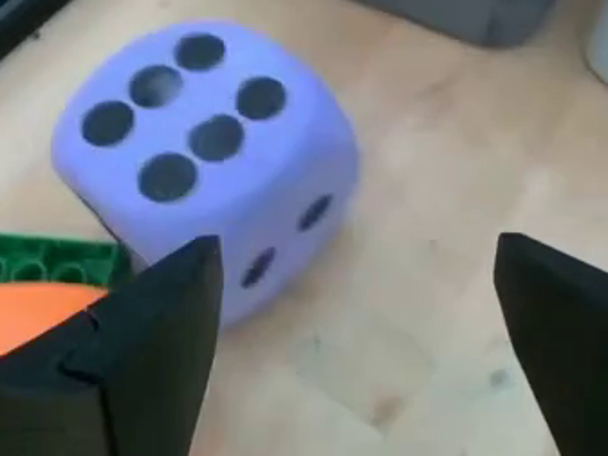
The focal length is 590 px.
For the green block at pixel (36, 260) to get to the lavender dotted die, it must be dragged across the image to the right.
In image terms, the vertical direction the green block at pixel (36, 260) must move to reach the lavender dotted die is up.
